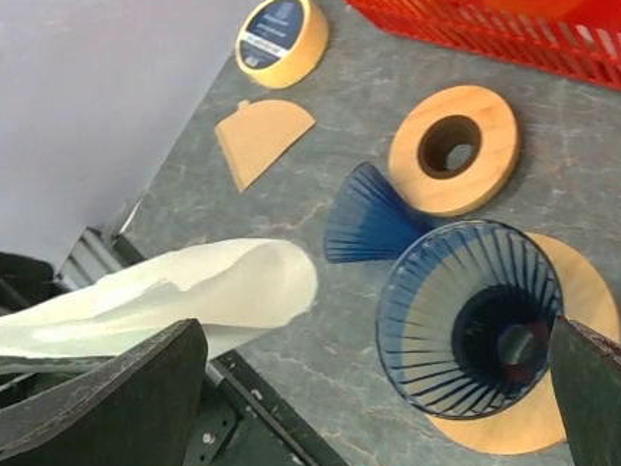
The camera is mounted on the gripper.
Is it the separate blue ribbed cone seen at <366, 218> or the brown paper filter seen at <260, 135> that's closer to the camera?
separate blue ribbed cone

Of the two, the dripper seen at <473, 320> and the tape roll seen at <281, 35>, which one is farther back?
tape roll

narrower than 230 millimeters, the tape roll seen at <281, 35>?
yep

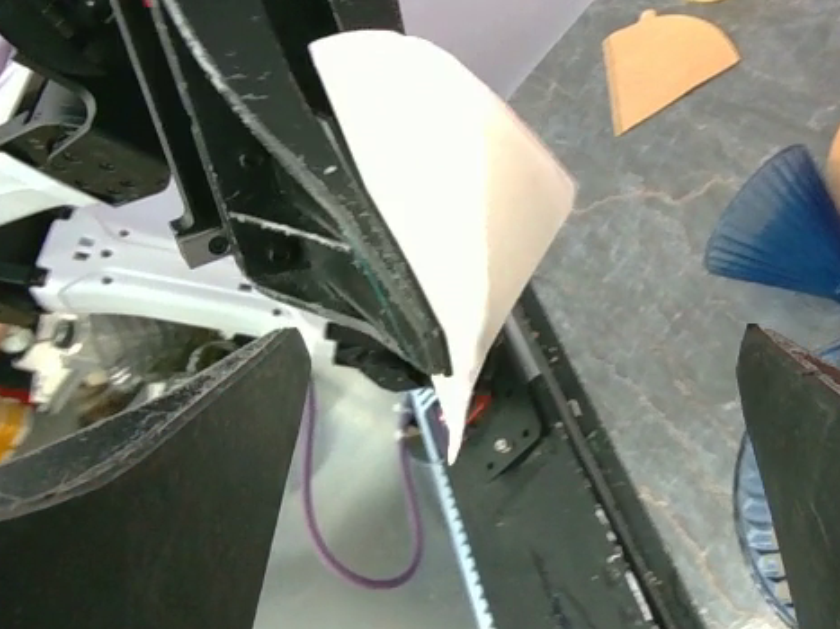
Is it the brown paper fan seen at <670, 65> or the filter seen at <464, 189> that's closer to the camera?
filter

narrower than 180 millimeters, the brown paper fan seen at <670, 65>?
yep

